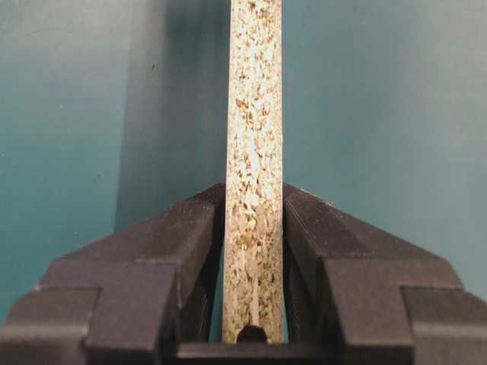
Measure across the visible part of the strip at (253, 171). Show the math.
Physical size ≈ 1.5 cm
Edges: (227, 171), (281, 171)
Size in pixels = 281 − 227 = 54 px
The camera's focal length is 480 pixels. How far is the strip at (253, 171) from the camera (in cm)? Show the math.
Distance = focal length × physical size / size in pixels = 480 × 1.5 / 54 = 13.3 cm
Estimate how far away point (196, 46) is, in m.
0.194
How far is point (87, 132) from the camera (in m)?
0.184
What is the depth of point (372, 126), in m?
0.185
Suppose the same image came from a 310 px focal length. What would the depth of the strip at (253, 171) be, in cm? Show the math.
Distance = focal length × physical size / size in pixels = 310 × 1.5 / 54 = 8.6 cm
